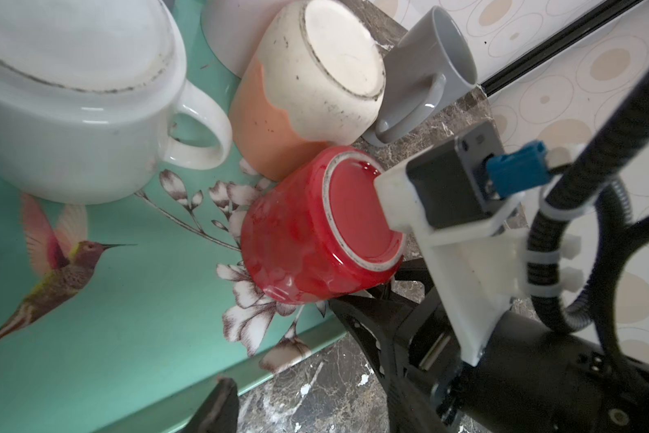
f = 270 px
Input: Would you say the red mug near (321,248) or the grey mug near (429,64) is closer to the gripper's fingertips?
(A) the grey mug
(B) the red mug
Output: B
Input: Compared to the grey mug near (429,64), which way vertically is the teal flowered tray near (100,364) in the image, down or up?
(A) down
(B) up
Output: A
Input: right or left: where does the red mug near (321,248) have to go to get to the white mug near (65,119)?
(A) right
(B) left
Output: B
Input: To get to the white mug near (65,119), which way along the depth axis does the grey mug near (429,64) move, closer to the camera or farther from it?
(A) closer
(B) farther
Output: A
